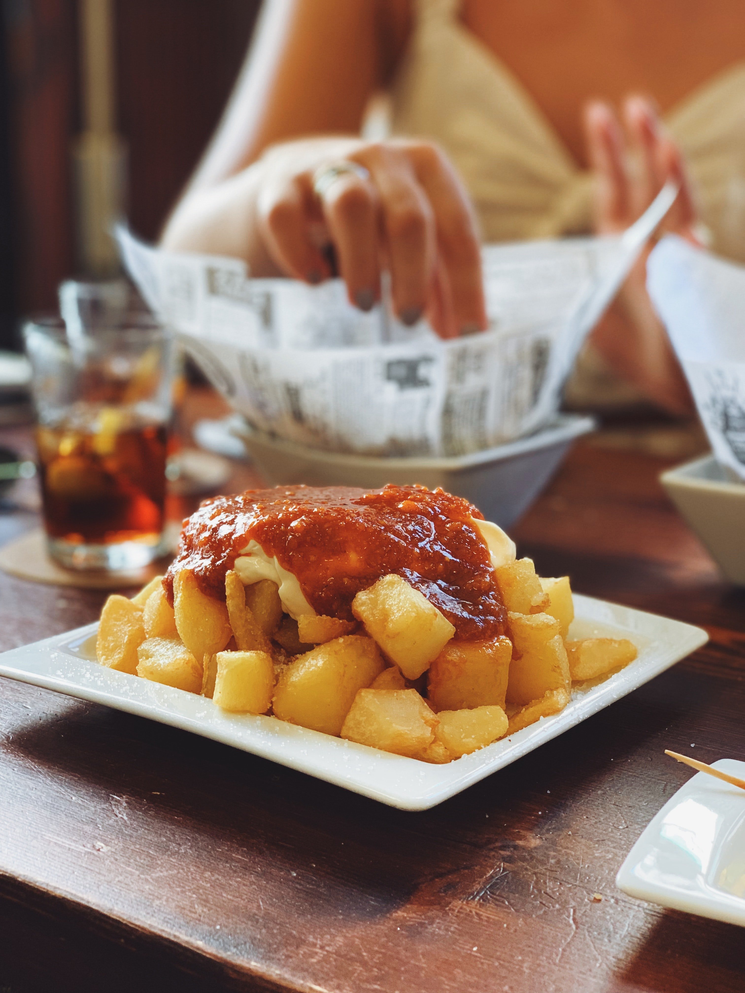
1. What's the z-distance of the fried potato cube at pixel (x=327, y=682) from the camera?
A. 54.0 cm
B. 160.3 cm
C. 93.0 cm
A.
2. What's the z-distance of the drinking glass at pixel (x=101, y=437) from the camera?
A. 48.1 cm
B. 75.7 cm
B.
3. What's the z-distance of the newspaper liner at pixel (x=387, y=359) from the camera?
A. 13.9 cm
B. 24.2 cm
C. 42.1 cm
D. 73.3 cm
D.
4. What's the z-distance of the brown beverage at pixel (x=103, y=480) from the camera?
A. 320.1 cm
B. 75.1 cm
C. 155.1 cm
B.
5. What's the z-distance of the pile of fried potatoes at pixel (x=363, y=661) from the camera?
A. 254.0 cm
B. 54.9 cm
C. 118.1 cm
B.
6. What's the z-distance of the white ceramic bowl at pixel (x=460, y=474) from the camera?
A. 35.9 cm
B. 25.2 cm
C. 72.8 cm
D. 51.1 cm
C.
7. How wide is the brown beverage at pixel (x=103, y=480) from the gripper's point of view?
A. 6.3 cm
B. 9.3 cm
A.
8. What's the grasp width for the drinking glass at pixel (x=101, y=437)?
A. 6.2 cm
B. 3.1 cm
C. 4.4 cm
A.
